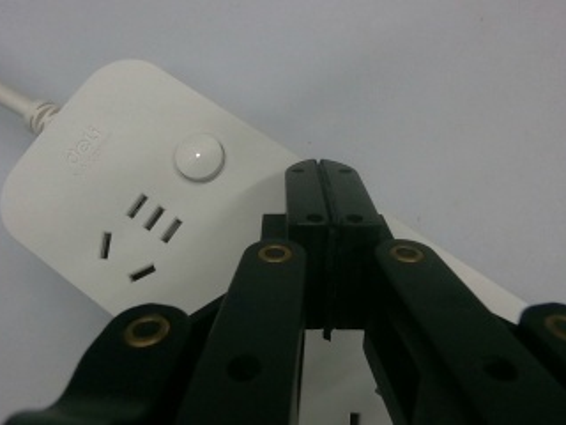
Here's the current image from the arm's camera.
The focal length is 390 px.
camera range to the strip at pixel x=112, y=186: 115 mm
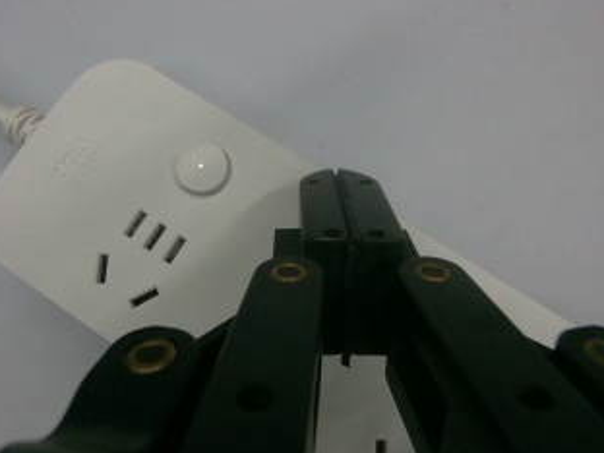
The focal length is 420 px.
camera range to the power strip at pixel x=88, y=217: 113 mm
